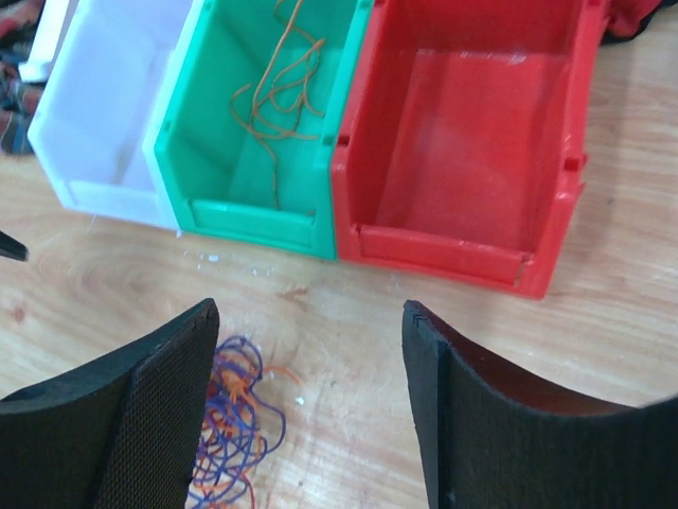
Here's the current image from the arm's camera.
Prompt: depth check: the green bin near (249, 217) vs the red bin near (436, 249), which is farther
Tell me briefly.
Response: The more distant is the green bin.

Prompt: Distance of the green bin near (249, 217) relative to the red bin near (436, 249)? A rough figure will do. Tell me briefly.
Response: I get 12 cm.

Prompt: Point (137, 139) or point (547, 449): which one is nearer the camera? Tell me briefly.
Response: Point (547, 449) is closest.

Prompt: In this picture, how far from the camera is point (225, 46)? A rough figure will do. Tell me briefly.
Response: Maybe 32 cm.

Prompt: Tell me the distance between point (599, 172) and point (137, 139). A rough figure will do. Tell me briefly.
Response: Just about 36 cm.

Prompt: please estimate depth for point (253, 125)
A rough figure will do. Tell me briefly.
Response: I'd say 36 cm.

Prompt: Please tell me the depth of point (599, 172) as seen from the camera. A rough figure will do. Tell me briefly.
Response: Estimated at 28 cm.

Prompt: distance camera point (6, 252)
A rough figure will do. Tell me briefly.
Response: The camera is 21 cm from point (6, 252).

